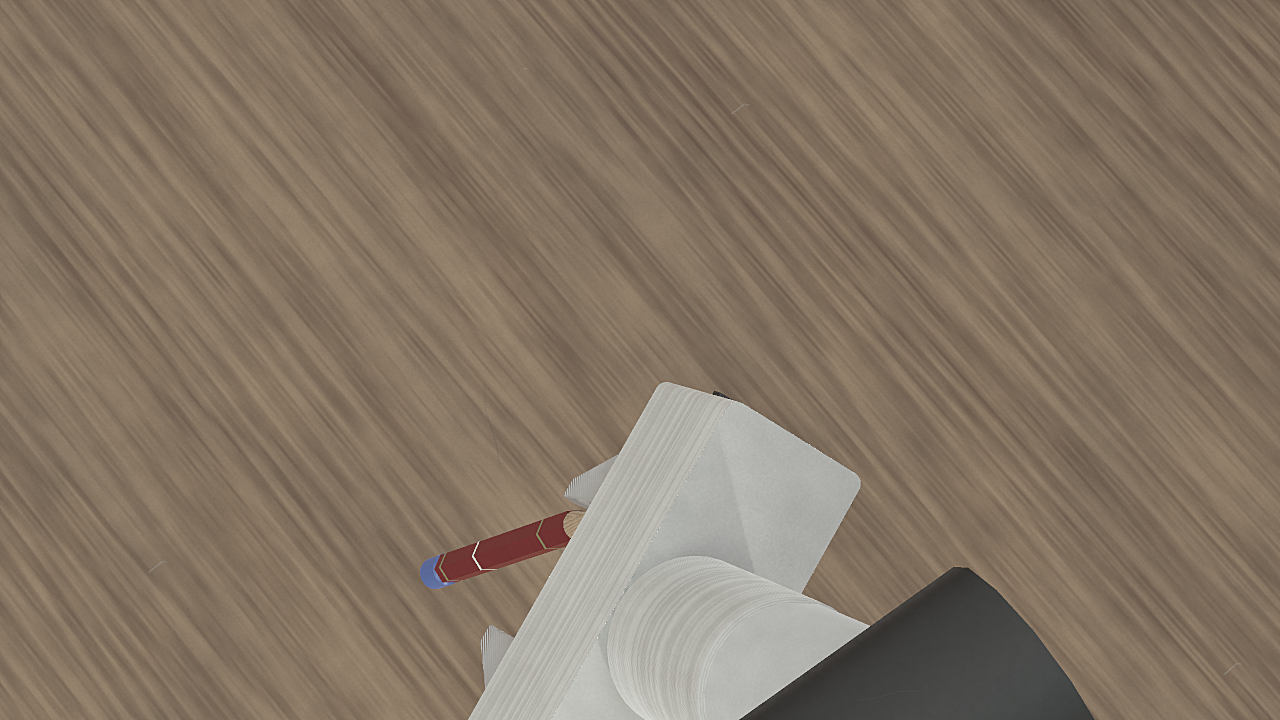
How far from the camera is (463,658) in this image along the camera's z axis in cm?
121.2

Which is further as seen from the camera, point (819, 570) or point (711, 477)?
point (819, 570)

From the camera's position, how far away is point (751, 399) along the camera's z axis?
4.070ft

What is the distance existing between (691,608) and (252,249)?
57.7cm

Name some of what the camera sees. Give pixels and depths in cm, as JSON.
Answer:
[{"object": "pencil", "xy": [501, 550], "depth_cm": 90.4}]

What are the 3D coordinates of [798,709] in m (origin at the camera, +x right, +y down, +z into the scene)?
(0.034, 0.074, 0.620)

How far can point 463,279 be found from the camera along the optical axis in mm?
1253

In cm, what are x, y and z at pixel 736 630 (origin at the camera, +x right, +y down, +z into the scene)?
(2.3, 6.4, 69.4)

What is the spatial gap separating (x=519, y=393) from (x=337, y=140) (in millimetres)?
138

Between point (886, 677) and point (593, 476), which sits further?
point (593, 476)

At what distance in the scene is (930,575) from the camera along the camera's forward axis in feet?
4.008

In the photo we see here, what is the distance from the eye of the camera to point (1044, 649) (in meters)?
0.613

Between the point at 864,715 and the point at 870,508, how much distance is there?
61.8 cm

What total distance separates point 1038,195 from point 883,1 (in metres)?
0.110

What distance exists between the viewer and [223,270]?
1254 mm

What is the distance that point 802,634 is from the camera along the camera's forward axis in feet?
2.200

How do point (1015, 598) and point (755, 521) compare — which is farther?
point (1015, 598)

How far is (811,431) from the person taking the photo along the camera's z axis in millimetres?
1237
